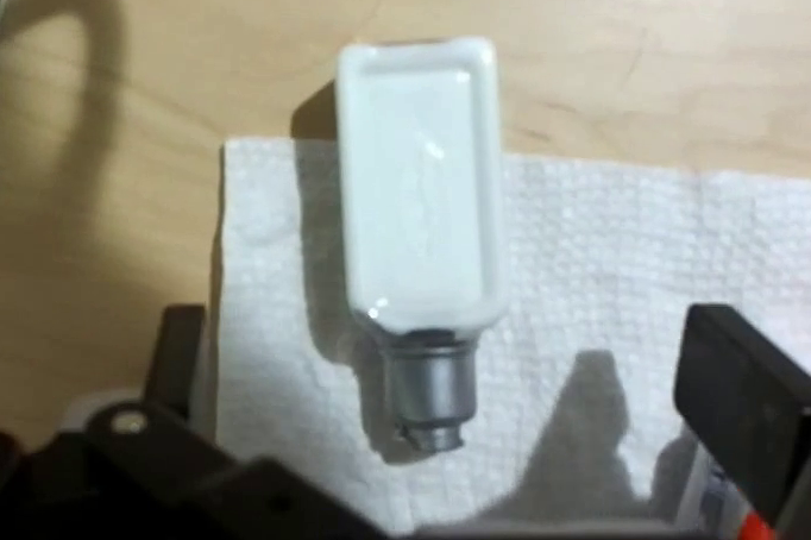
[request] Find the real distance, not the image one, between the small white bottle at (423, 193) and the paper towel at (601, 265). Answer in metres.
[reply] roughly 0.05 metres
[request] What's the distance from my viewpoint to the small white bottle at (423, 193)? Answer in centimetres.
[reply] The depth is 17 centimetres.
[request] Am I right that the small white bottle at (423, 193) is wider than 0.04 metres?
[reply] No.
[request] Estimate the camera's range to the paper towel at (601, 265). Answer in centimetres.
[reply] Roughly 19 centimetres from the viewpoint.
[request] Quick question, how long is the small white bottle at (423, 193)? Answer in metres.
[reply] 0.08 metres end to end.
